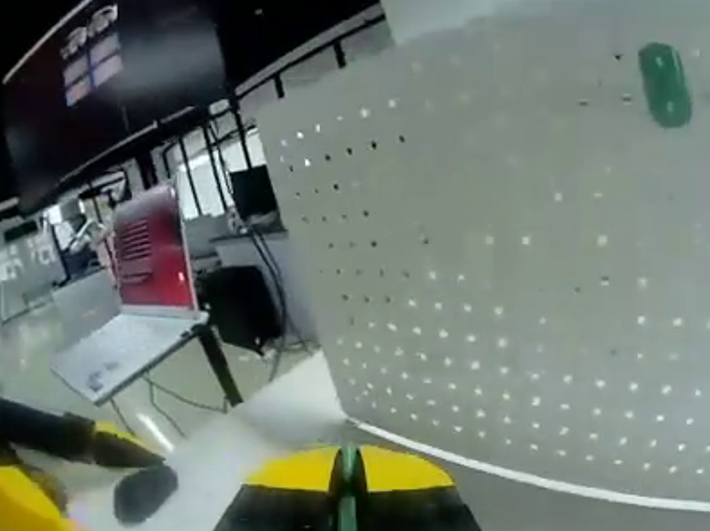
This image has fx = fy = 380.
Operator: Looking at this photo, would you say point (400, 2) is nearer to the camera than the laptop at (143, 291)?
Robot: Nope
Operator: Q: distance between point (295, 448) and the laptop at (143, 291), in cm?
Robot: 49.6 cm
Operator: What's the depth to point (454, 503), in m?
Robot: 0.069 m
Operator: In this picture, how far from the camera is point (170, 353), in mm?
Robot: 556 mm
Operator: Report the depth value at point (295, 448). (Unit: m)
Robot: 0.422 m
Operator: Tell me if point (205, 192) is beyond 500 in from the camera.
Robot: Nope
